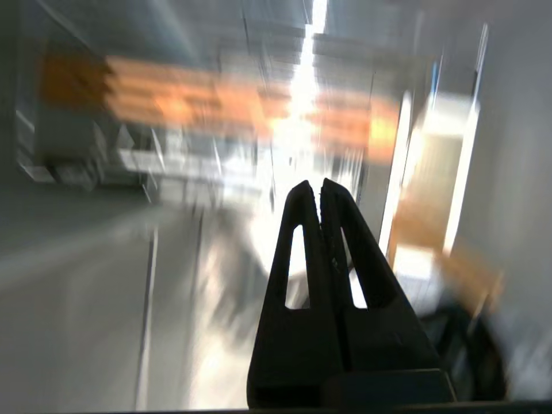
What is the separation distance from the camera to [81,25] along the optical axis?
45.5 centimetres

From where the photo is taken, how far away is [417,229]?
0.407 m

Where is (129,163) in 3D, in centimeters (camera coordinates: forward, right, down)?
(47.7, -18.6, -5.5)

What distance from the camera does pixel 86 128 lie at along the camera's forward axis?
0.449 m

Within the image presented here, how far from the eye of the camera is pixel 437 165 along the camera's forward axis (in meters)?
0.408

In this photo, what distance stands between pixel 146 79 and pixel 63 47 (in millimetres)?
116

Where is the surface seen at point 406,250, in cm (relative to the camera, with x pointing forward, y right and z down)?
(40.2, 14.3, 4.8)

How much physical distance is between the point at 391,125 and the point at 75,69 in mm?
361

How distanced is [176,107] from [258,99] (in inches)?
3.59

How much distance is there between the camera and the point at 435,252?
1.302ft

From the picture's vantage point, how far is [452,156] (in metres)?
0.399

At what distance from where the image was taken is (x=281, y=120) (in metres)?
0.418

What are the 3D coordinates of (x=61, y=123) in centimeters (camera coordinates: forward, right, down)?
(44.8, -25.3, -9.8)

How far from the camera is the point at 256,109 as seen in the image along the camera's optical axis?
0.415 m

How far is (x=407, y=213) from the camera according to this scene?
0.413m

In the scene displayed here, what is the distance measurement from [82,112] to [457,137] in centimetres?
42.8

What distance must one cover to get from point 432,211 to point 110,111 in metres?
0.383

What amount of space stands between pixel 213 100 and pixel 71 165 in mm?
195
